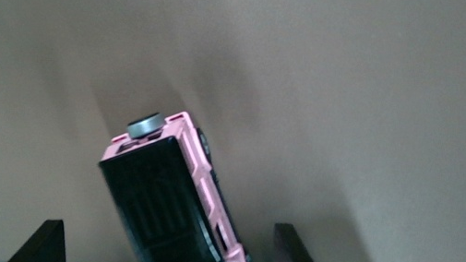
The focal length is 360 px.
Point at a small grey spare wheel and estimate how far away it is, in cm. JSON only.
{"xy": [145, 124], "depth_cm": 18.5}
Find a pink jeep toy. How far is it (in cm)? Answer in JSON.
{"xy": [175, 224], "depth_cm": 16.9}
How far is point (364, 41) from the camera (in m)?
0.208
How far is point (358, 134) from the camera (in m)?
0.213
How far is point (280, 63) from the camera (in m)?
0.214
